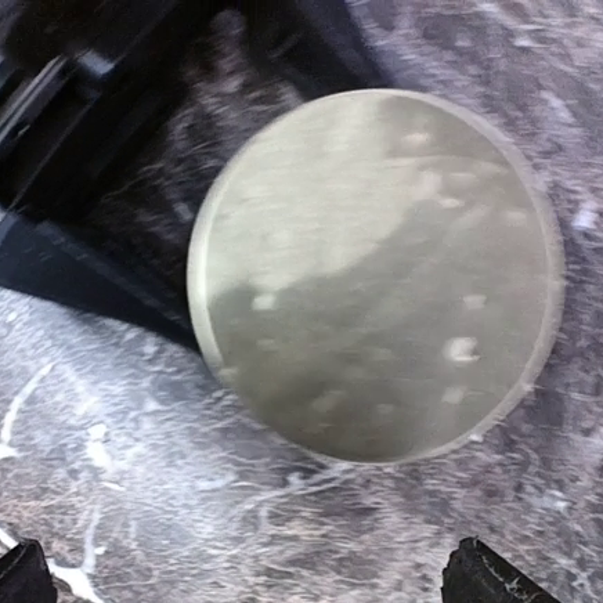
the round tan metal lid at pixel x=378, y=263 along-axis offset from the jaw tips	2.9 cm.
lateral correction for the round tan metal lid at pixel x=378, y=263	Right.
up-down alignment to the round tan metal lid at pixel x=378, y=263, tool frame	Up 6.0 cm.
